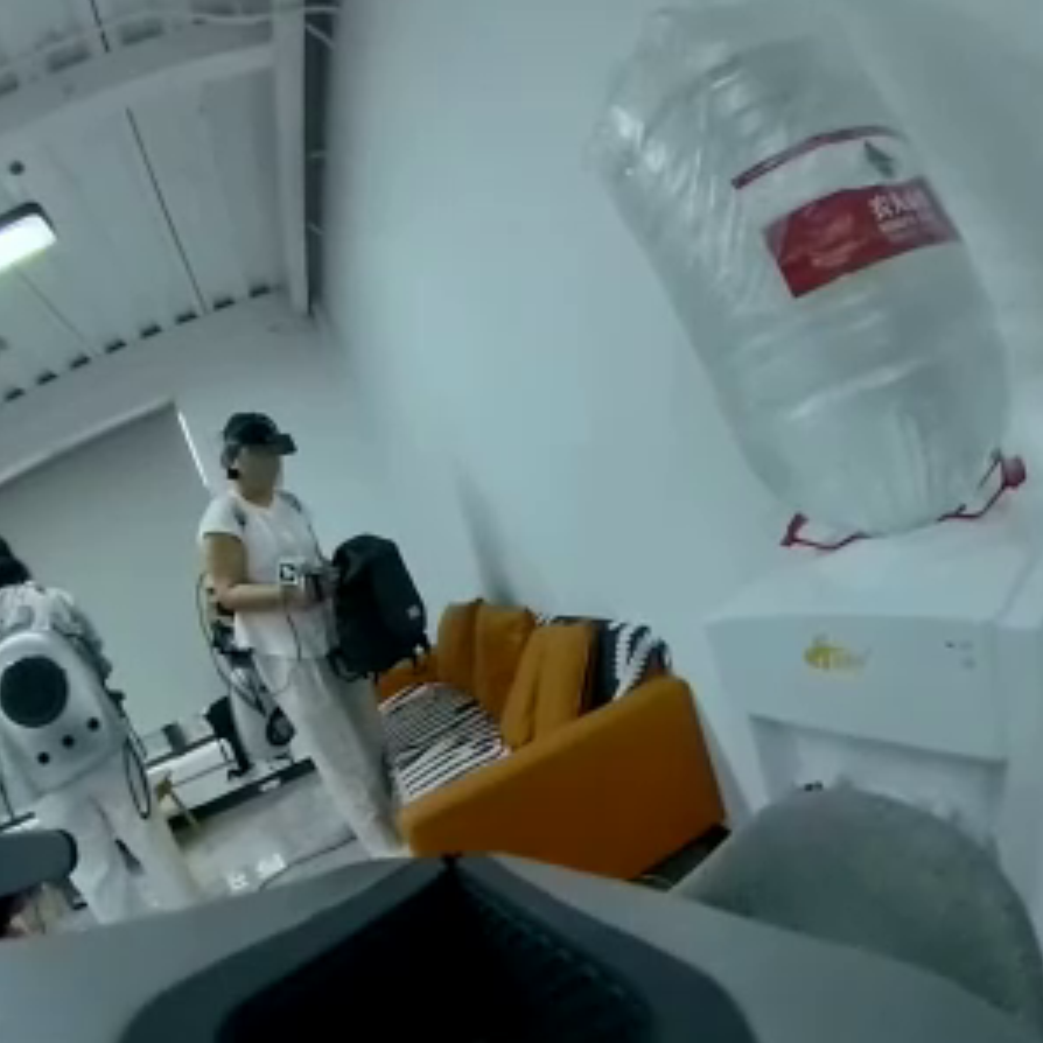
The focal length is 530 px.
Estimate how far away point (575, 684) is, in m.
1.229
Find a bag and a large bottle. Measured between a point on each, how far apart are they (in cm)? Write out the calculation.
Bag: at (376, 596), depth ≈ 156.5 cm
Large bottle: at (789, 218), depth ≈ 29.0 cm
Difference across the image ≈ 53.7 cm
Depth difference = 156.5 − 29.0 = 127.5 cm
Straight-line distance = √(difference across the image² + depth difference²) = √(53.7² + 127.5²) = 138.3 cm
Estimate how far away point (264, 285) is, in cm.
284.6
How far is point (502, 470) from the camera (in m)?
1.514
